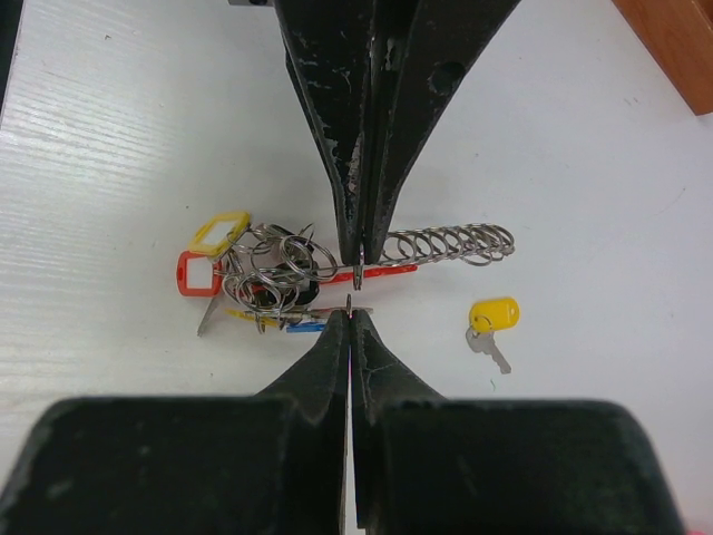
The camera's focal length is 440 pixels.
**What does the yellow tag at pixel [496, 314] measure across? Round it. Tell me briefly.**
About 2 cm.

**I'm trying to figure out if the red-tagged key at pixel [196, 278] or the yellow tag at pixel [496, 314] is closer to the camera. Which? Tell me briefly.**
That would be the red-tagged key.

